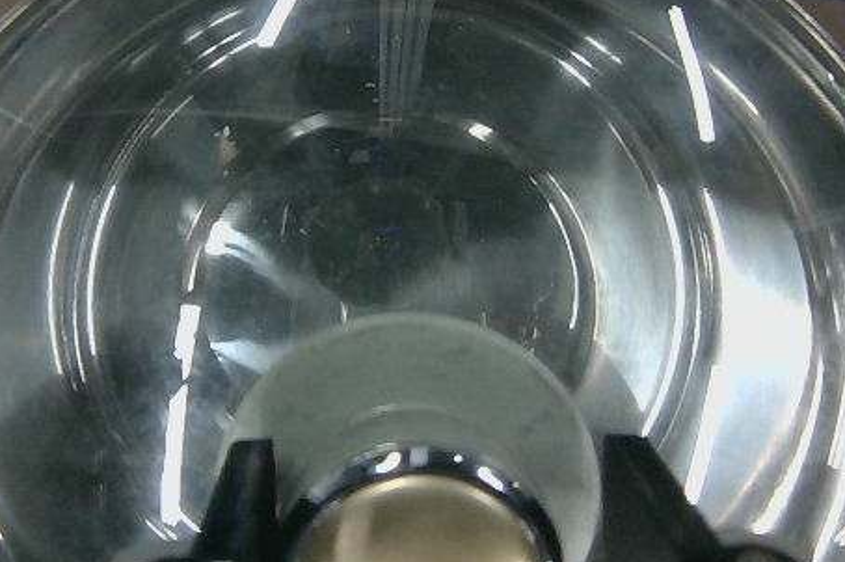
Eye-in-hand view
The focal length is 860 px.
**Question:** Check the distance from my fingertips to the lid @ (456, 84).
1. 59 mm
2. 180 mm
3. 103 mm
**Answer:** 3

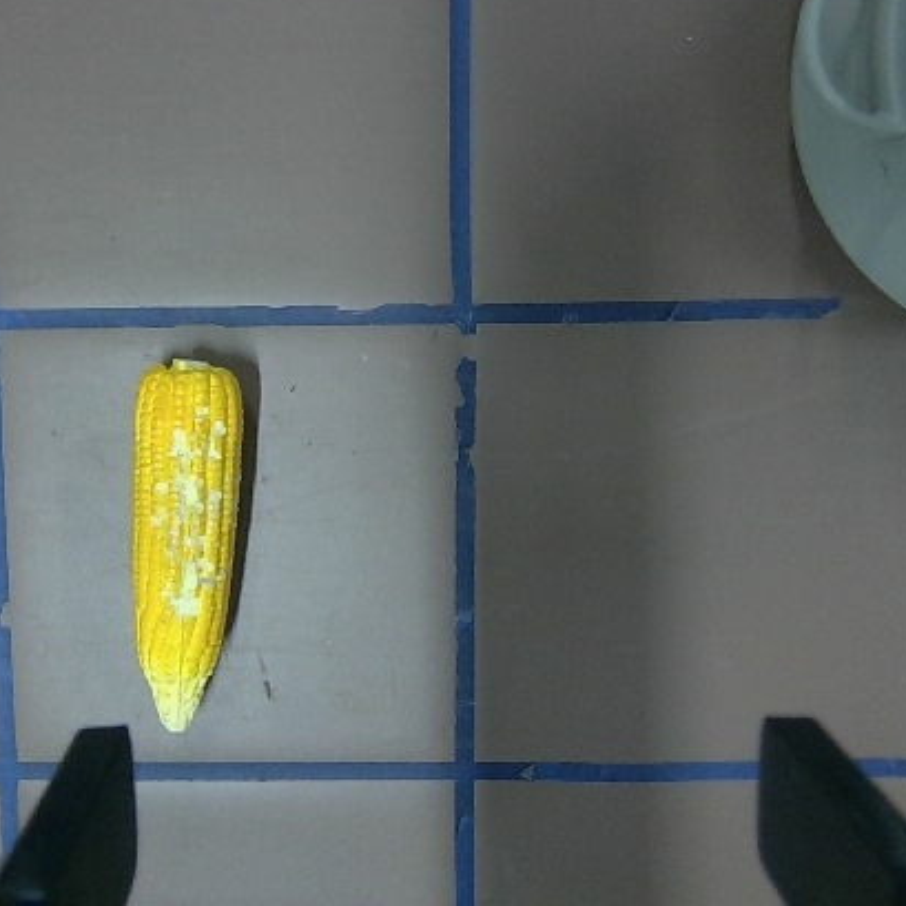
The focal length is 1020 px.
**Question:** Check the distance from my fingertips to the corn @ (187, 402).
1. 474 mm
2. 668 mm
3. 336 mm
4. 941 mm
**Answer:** 3

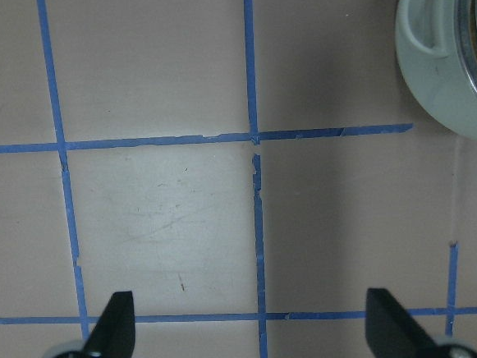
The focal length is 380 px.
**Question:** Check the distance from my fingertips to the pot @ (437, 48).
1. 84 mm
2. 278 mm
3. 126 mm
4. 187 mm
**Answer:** 2

